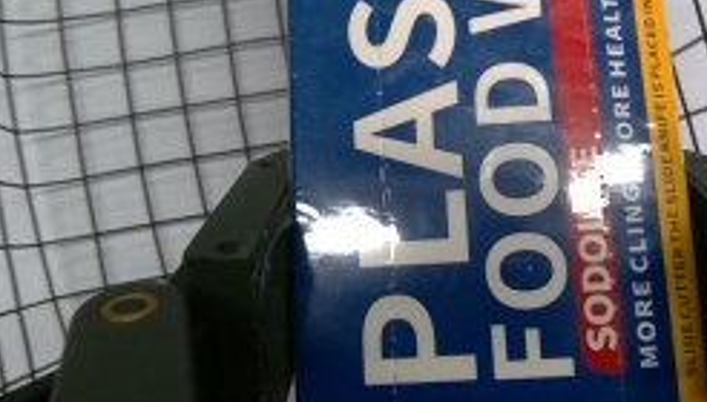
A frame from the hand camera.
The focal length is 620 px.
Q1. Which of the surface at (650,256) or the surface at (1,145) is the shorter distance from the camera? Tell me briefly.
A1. The surface at (650,256), I think.

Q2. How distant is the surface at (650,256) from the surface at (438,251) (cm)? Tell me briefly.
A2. Straight line: 2.9 centimeters.

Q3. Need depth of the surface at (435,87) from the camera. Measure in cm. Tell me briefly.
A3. 8.7 centimeters, roughly.

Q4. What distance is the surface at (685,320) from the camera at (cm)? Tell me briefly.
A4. I'd say 7.9 centimeters.

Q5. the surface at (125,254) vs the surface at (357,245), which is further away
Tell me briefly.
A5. It's the surface at (125,254).

